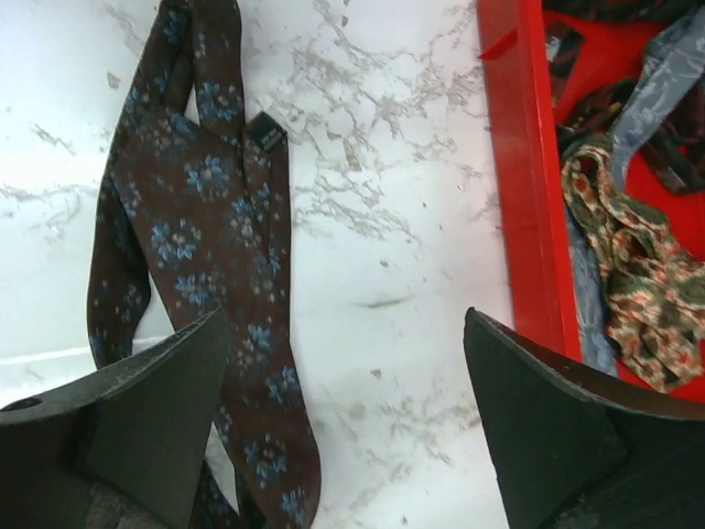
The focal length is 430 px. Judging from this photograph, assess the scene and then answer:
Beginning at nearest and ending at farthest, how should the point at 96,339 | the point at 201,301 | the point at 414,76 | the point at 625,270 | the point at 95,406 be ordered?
the point at 95,406 → the point at 96,339 → the point at 201,301 → the point at 414,76 → the point at 625,270

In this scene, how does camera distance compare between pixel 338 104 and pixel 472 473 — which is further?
pixel 472 473

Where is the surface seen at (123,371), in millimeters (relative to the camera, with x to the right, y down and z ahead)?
(-51, 24, 96)

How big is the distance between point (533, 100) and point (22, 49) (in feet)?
1.087

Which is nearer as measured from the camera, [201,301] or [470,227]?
[201,301]

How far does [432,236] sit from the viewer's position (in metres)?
0.351

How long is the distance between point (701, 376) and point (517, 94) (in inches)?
14.44

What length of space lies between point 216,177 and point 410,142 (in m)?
0.156

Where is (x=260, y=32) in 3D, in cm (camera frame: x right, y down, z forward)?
(-6.5, -16.9, 31.0)

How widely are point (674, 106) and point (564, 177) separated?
0.153m

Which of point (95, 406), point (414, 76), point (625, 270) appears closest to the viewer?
point (95, 406)

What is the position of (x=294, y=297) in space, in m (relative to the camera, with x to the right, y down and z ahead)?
(-0.040, 0.023, 0.312)

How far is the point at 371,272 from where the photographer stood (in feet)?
1.091

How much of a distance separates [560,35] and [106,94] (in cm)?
33.4

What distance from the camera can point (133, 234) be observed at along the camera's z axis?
0.271 meters

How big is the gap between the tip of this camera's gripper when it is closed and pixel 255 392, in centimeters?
16.1

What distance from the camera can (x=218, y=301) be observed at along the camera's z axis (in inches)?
11.09

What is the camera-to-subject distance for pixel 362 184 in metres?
0.333

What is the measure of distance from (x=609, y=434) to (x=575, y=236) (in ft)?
1.152

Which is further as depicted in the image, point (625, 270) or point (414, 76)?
point (625, 270)

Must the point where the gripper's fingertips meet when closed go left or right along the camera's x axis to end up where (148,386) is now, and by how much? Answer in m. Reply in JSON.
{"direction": "left", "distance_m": 0.042}

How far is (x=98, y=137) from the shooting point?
0.900 feet

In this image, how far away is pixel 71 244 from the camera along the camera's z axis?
0.268 meters

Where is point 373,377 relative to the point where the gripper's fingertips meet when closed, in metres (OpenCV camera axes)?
(0.020, 0.065, 0.181)

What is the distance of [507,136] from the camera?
346 millimetres

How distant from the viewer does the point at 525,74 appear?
0.301 m

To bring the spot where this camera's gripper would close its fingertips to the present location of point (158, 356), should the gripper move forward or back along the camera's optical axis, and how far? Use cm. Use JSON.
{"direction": "back", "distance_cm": 4.4}
